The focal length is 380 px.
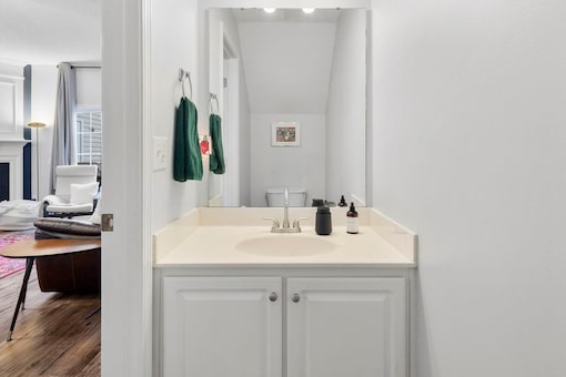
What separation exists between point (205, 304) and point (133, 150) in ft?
1.88

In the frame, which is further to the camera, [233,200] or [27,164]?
[27,164]

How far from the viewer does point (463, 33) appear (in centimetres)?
97

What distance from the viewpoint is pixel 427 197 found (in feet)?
4.01

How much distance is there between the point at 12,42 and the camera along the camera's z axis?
543 cm

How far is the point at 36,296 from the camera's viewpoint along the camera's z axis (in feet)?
10.3

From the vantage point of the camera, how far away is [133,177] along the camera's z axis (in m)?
1.21

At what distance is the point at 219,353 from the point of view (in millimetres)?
1339

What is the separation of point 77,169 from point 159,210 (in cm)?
535

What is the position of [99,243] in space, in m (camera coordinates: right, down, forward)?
(-1.38, 0.41, 2.92)

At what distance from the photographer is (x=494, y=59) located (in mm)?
827

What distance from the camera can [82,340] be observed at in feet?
7.75

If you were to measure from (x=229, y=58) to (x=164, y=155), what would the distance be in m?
0.90

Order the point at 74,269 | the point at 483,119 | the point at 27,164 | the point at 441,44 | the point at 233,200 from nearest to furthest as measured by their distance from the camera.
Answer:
the point at 483,119, the point at 441,44, the point at 233,200, the point at 74,269, the point at 27,164

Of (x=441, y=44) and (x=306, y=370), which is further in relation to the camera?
(x=306, y=370)

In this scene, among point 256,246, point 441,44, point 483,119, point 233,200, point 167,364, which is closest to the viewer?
point 483,119

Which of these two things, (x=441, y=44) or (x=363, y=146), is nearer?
(x=441, y=44)

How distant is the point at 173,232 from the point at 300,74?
113 cm

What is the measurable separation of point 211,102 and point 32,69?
6.13 metres

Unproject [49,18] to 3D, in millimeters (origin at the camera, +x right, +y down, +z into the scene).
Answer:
(-2709, -1977, 4523)

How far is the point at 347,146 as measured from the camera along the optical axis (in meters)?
2.06

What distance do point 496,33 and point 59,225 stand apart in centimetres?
332

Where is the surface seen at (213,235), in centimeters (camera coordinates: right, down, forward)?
(-33, 22, 183)
